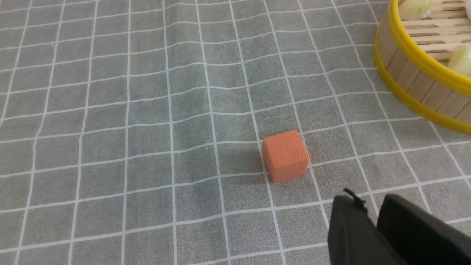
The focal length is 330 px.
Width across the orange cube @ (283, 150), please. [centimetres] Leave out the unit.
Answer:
4.2
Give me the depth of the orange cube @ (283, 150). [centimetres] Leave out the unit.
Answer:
31.6
